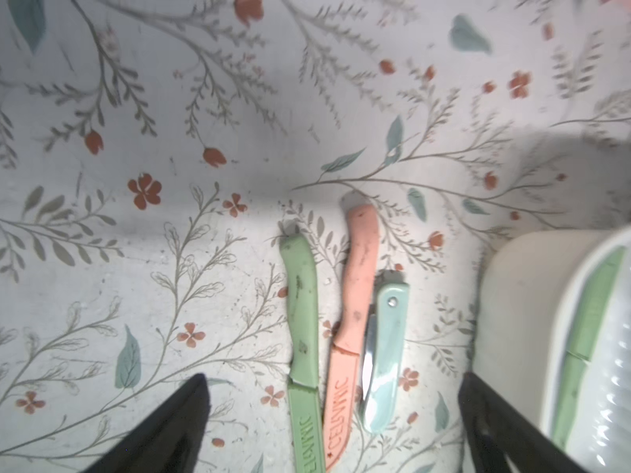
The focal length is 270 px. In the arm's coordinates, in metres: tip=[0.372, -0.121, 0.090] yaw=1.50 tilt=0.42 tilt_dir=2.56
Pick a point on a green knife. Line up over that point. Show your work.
Green knife: at (302, 328)
Going straight down, the gripper lands at: (310, 318)
Gap right in the picture: about -0.005 m
Gap up in the picture: about -0.005 m
Picture right, in the arm's axes = (cos(yaw), sin(yaw)) = (cos(1.50), sin(1.50)) = (0.071, 0.997)
Picture up, in the arm's axes = (-sin(yaw), cos(yaw)) = (-0.997, 0.071)
Move = gap right * picture right + gap up * picture up = -0.005 * (0.071, 0.997) + (-0.005) * (-0.997, 0.071) = (0.005, -0.005) m
New position = tip + move = (0.372, -0.121) + (0.005, -0.005) = (0.377, -0.126) m
Length of the move = sqrt(0.005^2 + (-0.005)^2) = 0.007 m
Lined up to begin with (within 0.02 m)? 0.007 < 0.02, so yes
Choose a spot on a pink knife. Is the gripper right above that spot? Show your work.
Pink knife: at (353, 319)
Going straight down, the gripper lands at: (310, 318)
Gap right in the picture: about 0.027 m
Gap up in the picture: about -0.004 m
Picture right, in the arm's axes = (cos(yaw), sin(yaw)) = (cos(1.50), sin(1.50)) = (0.071, 0.997)
Picture up, in the arm's axes = (-sin(yaw), cos(yaw)) = (-0.997, 0.071)
Move = gap right * picture right + gap up * picture up = 0.027 * (0.071, 0.997) + (-0.004) * (-0.997, 0.071) = (0.006, 0.027) m
New position = tip + move = (0.372, -0.121) + (0.006, 0.027) = (0.378, -0.094) m
Length of the move = sqrt(0.006^2 + 0.027^2) = 0.028 m
Lined up (within 0.02 m)? 0.028 >= 0.02, so no
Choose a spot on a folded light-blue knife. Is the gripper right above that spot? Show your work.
Folded light-blue knife: at (385, 356)
Going straight down, the gripper lands at: (310, 318)
Gap right in the picture: about 0.048 m
Gap up in the picture: about -0.030 m
Picture right, in the arm's axes = (cos(yaw), sin(yaw)) = (cos(1.50), sin(1.50)) = (0.071, 0.997)
Picture up, in the arm's axes = (-sin(yaw), cos(yaw)) = (-0.997, 0.071)
Move = gap right * picture right + gap up * picture up = 0.048 * (0.071, 0.997) + (-0.030) * (-0.997, 0.071) = (0.033, 0.046) m
New position = tip + move = (0.372, -0.121) + (0.033, 0.046) = (0.405, -0.075) m
Length of the move = sqrt(0.033^2 + 0.046^2) = 0.057 m
Lined up (within 0.02 m)? 0.057 >= 0.02, so no
